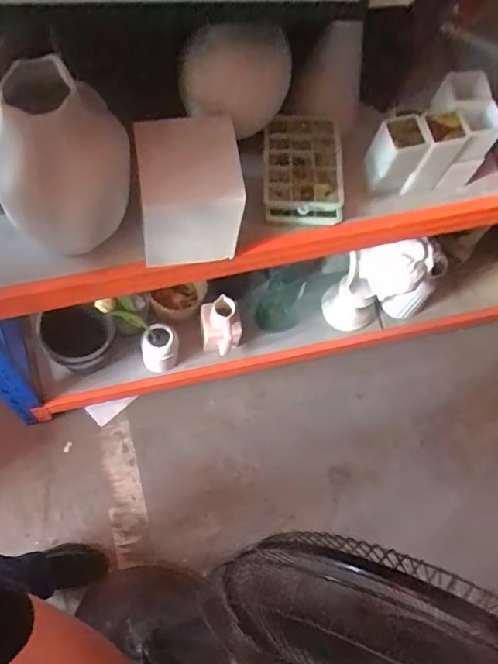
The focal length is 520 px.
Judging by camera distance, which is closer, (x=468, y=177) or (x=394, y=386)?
(x=468, y=177)

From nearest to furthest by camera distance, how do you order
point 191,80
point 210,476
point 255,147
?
point 191,80, point 255,147, point 210,476

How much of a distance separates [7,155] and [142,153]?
0.179 meters

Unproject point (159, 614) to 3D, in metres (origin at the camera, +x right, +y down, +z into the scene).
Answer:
(-0.213, 0.686, 1.131)

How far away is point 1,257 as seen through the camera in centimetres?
86.8

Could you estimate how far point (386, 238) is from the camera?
973 mm

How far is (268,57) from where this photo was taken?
777 millimetres

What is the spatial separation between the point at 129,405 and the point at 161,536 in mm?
361

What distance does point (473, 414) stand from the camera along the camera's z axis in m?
1.480

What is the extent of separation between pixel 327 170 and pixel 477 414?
0.894 meters

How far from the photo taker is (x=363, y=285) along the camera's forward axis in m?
1.317

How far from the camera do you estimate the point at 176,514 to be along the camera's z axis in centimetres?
129.3

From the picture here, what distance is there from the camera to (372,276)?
1.306m

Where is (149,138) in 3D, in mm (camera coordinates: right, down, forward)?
(-145, -251, 777)

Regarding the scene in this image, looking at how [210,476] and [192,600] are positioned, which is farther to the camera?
[210,476]

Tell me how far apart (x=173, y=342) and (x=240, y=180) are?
22.89 inches

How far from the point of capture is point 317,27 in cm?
76.0

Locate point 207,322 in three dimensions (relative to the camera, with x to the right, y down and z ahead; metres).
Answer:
(-0.109, -0.007, 1.289)

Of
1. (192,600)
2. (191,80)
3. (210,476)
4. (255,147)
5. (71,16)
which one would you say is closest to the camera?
(71,16)

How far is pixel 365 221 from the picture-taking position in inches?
36.61

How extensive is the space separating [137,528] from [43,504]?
0.259m

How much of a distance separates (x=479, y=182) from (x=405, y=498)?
2.473 ft
